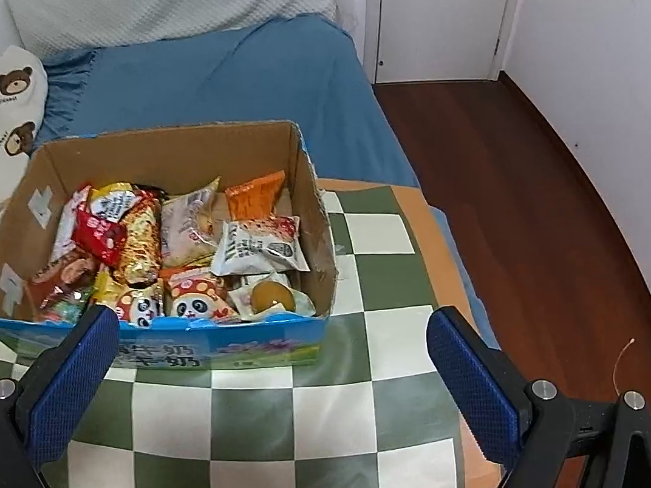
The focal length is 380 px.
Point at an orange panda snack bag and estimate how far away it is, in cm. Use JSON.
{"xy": [249, 201], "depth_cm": 44.5}
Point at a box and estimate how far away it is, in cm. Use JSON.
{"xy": [178, 160], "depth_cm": 45.7}
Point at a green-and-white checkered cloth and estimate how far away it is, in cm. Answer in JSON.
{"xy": [330, 467], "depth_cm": 28.1}
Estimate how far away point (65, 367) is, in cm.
7.8
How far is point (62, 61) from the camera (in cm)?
143.4
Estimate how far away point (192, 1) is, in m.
1.411
